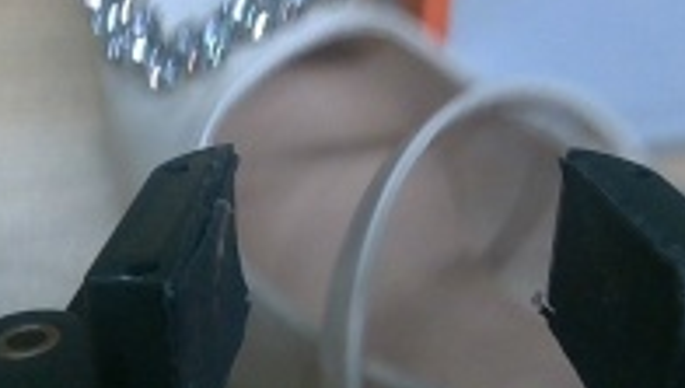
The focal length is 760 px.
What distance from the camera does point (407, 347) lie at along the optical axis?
17.0cm

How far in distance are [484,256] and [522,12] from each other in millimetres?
79

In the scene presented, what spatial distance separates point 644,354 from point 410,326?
9.4cm

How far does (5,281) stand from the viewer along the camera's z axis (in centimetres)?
16.7

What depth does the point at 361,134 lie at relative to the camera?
18.1 cm

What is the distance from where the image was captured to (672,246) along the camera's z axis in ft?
0.260

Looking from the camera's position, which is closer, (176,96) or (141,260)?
(141,260)

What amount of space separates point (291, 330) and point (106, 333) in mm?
67

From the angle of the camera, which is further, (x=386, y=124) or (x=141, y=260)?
(x=386, y=124)

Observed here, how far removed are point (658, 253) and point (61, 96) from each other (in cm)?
15.4

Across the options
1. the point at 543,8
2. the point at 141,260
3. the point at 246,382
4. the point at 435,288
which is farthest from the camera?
the point at 543,8

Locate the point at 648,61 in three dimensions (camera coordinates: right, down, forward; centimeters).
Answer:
(8.9, -3.9, 22.1)

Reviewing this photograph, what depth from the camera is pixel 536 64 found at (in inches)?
8.32

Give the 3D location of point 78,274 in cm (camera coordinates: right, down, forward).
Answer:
(-6.0, 1.8, 17.1)

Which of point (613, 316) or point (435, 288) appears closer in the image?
point (613, 316)

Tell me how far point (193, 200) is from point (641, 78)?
0.550 ft

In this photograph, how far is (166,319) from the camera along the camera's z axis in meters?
0.073

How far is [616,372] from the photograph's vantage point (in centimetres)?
8.7

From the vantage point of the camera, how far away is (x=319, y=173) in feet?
0.581

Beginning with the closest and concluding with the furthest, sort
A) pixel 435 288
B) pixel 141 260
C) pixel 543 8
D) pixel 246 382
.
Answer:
pixel 141 260 → pixel 246 382 → pixel 435 288 → pixel 543 8

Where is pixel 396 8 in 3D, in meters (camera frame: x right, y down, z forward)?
(0.015, -0.051, 0.209)

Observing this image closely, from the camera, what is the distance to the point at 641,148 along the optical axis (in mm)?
201

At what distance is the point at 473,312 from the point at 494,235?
0.019 m
